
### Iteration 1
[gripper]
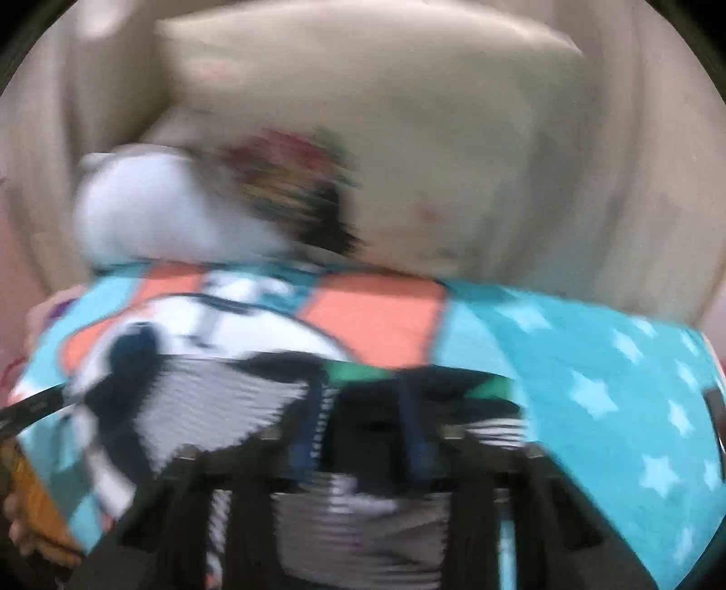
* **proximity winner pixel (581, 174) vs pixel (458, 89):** pixel (458, 89)
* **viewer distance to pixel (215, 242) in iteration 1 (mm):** 319

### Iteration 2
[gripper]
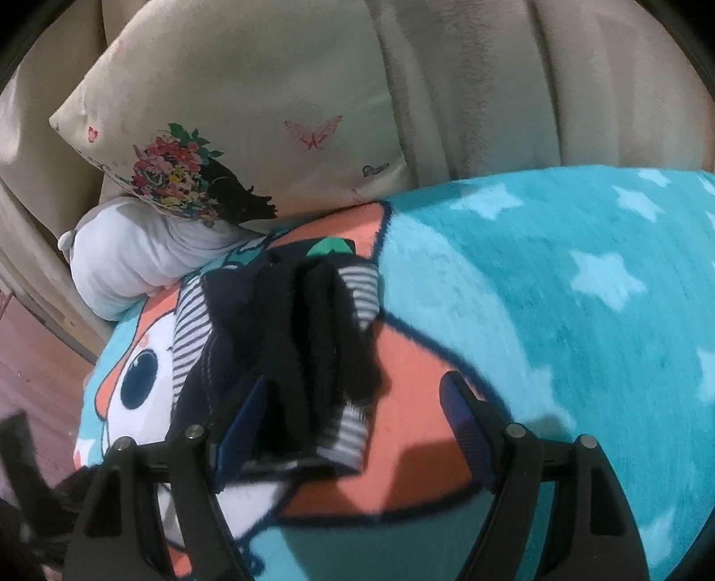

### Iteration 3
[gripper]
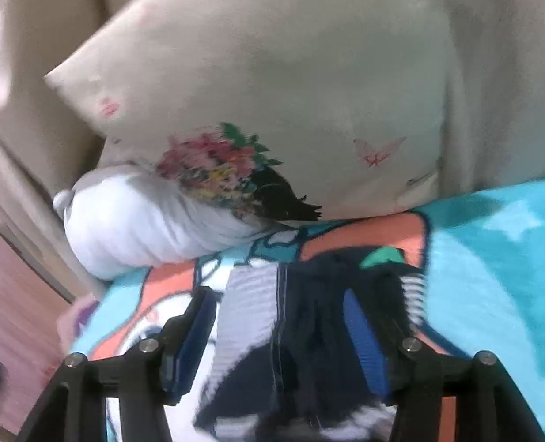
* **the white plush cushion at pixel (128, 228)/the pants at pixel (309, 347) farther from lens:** white plush cushion
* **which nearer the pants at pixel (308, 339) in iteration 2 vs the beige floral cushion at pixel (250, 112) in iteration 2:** pants
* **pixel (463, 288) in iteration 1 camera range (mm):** 302
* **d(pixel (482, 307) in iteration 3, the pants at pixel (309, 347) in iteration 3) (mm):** 137
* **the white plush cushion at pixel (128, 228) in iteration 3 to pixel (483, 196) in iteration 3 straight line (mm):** 436
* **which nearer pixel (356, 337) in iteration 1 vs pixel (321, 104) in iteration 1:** pixel (321, 104) in iteration 1
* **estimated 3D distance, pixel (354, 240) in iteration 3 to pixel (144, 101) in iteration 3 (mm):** 234
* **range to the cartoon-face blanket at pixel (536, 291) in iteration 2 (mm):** 144
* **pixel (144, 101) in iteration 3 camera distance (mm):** 179
